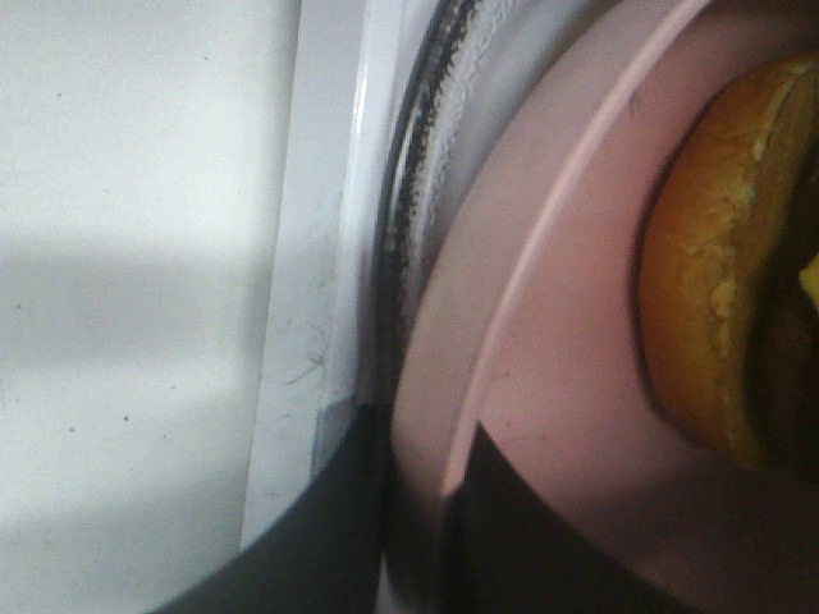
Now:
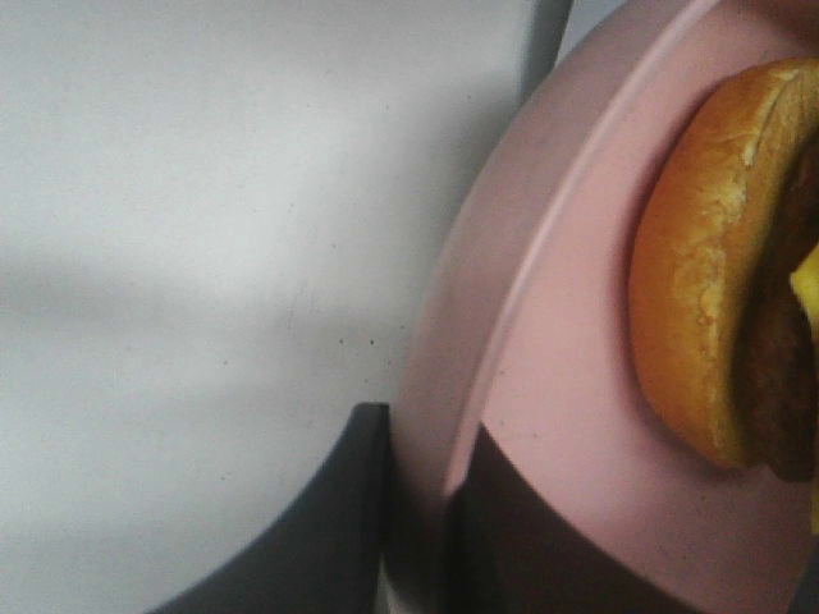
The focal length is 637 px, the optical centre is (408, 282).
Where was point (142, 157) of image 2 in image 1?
out of view
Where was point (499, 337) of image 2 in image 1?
moved
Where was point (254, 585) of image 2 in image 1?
on the gripper
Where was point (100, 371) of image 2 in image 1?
out of view
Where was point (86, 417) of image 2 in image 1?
out of view
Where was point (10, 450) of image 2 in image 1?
out of view
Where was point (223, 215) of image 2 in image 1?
out of view
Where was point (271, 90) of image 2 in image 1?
out of view
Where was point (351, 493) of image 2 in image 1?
on the gripper
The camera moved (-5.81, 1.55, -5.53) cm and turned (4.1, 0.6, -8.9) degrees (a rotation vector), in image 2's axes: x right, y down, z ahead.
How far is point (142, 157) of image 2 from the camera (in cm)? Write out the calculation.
In image 1: out of view, so can't triangulate
Depth ≈ 15.7 cm
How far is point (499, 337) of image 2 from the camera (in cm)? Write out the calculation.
In image 1: it moved, so can't triangulate
Depth ≈ 8.4 cm
